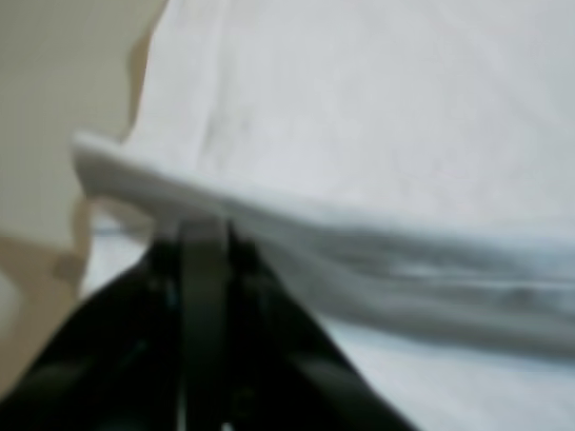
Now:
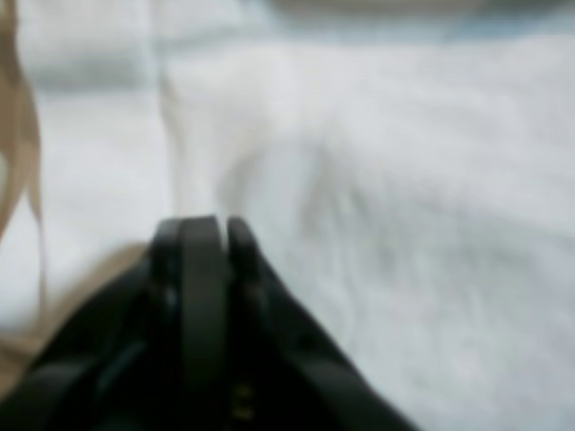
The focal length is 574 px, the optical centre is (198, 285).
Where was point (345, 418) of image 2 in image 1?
on the gripper
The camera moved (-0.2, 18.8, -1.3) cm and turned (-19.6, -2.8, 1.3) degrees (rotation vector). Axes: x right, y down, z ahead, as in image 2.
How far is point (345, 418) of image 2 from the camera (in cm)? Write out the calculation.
In image 1: it moves with the camera, so can't triangulate
Depth by eye ≈ 7.0 cm
